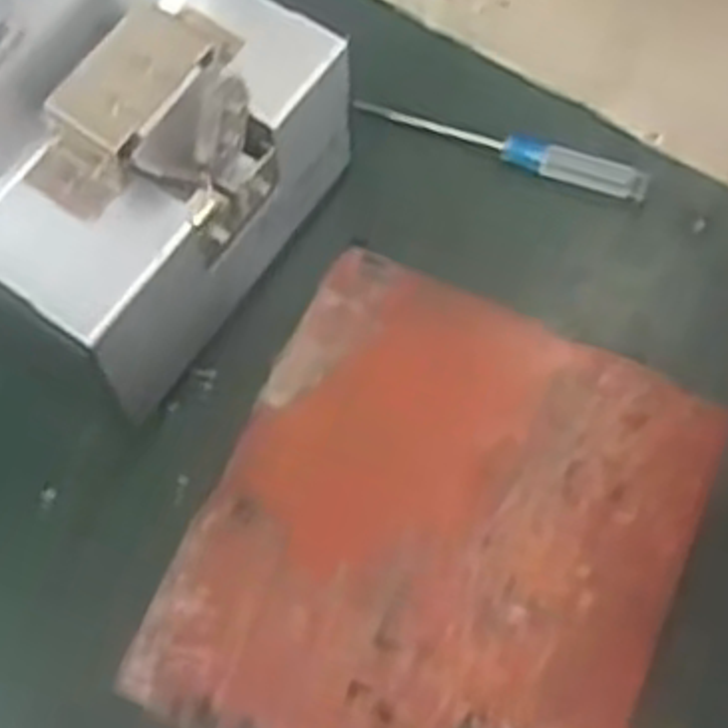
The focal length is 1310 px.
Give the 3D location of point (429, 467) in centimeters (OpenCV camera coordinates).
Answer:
(1.9, 3.0, 39.0)

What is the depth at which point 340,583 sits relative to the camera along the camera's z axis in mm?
378

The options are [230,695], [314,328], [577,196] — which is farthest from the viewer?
[577,196]

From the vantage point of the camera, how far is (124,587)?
16.74 inches

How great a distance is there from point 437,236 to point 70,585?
0.170 metres

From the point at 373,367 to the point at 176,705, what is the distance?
0.353 feet

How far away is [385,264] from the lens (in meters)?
0.411

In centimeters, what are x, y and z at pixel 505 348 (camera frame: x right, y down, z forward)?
(4.3, -0.5, 40.3)

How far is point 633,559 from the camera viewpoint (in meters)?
0.378

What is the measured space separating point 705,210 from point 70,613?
250 mm

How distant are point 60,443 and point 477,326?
0.460 feet

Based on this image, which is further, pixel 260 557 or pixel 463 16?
pixel 463 16

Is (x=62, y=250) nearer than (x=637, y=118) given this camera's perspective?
Yes

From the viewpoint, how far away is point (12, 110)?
387 millimetres

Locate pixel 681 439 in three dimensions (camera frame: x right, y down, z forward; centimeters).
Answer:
(9.4, 2.2, 39.2)

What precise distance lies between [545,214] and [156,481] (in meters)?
0.163

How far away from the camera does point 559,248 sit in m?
0.466

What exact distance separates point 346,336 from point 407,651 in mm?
93

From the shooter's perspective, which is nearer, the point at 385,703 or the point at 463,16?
the point at 385,703

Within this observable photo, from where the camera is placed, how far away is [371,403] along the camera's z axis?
396 mm

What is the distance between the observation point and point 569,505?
386mm

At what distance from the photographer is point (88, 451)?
434 millimetres

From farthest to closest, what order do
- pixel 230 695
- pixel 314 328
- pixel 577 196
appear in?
pixel 577 196 → pixel 314 328 → pixel 230 695
